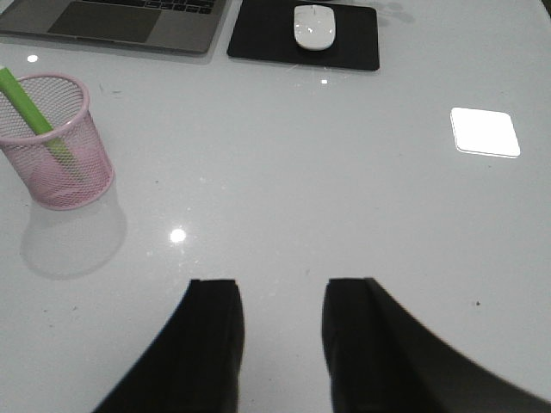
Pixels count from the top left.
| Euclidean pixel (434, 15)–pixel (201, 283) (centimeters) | 68.9 |
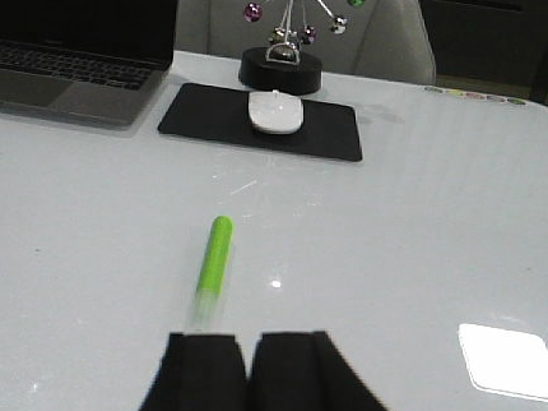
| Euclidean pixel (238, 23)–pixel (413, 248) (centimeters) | 64.4 |
